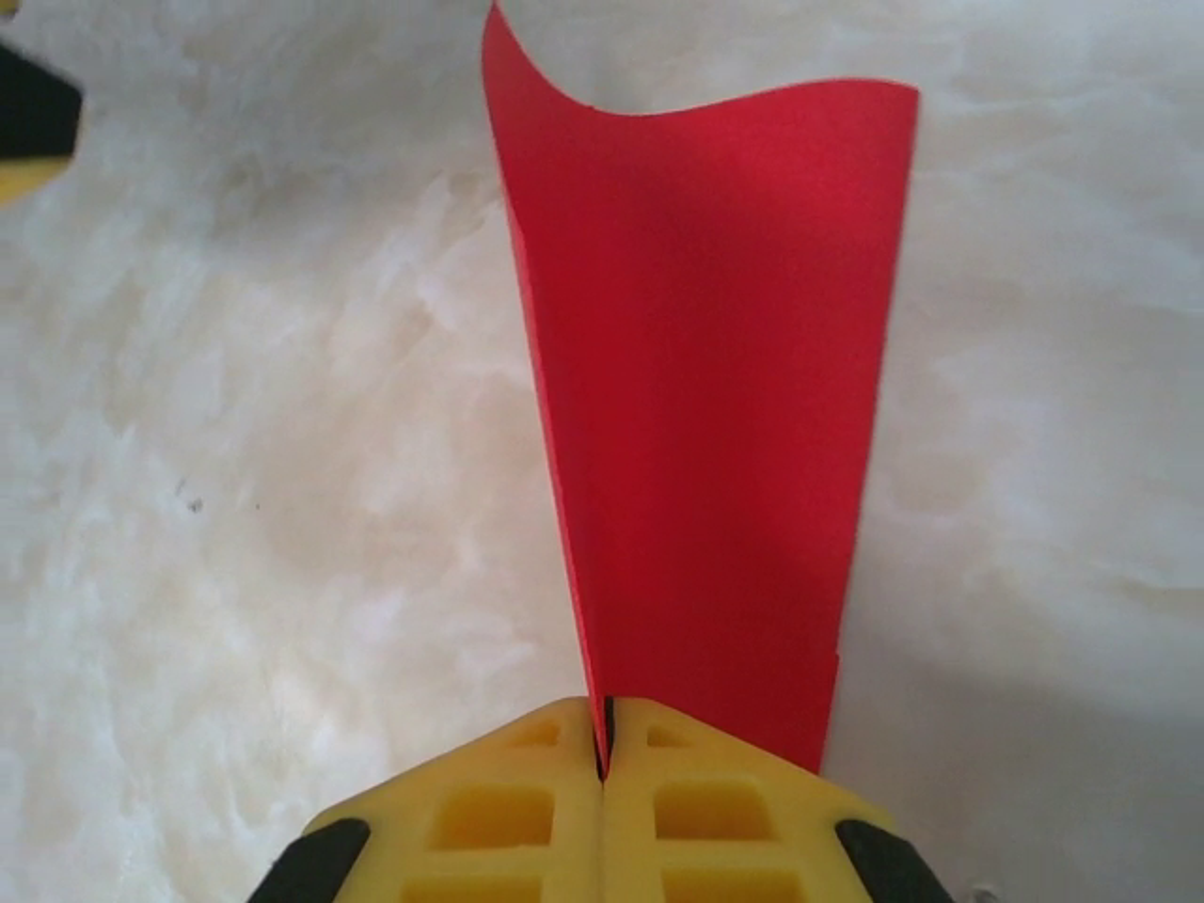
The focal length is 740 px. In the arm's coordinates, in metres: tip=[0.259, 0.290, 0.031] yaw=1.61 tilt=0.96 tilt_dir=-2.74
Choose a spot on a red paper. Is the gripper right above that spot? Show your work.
Red paper: pixel (708, 249)
Going straight down, the gripper lands at: (671, 746)
Error right in the image ≈ 0.015 m
Error up in the image ≈ 0.080 m
Image right, in the arm's axes = (cos(yaw), sin(yaw)) = (cos(1.61), sin(1.61)) = (-0.039, 0.999)
Image up, in the arm's axes = (-sin(yaw), cos(yaw)) = (-0.999, -0.039)
Move = error right × image right + error up × image up = 0.015 × (-0.039, 0.999) + 0.080 × (-0.999, -0.039) = (-0.081, 0.012) m
New position = tip + move = (0.259, 0.290) + (-0.081, 0.012) = (0.178, 0.302) m
Length of the move = √((-0.081)² + 0.012²) = 0.082 m
Lined up (within 0.02 m)? 0.082 ≥ 0.02, so no
